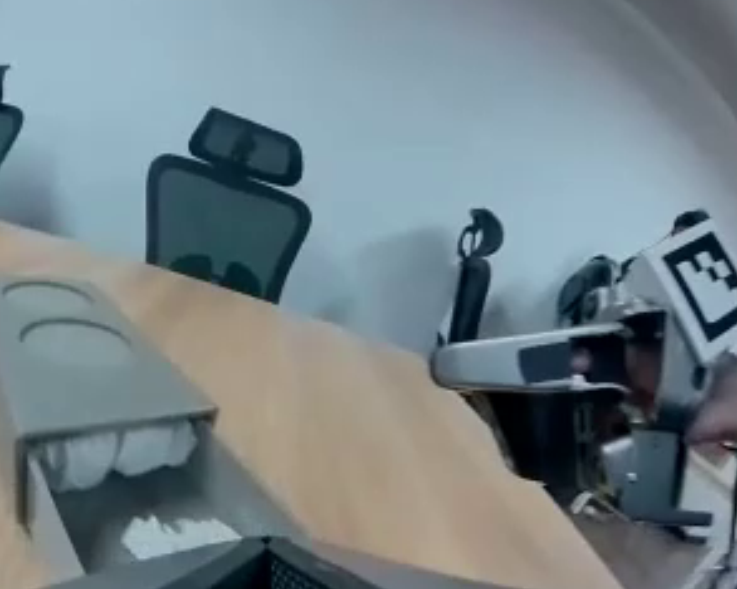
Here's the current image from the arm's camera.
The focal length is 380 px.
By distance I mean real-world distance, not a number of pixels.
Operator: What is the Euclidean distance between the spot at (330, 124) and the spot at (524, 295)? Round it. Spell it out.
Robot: four feet
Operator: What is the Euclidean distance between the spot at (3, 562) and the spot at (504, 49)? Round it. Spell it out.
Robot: seven feet
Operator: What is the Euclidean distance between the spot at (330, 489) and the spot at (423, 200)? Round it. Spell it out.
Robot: five feet
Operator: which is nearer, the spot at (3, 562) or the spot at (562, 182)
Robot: the spot at (3, 562)
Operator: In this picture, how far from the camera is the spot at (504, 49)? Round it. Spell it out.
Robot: six feet
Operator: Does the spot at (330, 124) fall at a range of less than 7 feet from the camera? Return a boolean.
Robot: true
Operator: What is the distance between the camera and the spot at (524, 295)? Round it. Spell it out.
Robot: six feet
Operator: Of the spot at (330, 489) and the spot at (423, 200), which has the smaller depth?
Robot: the spot at (330, 489)
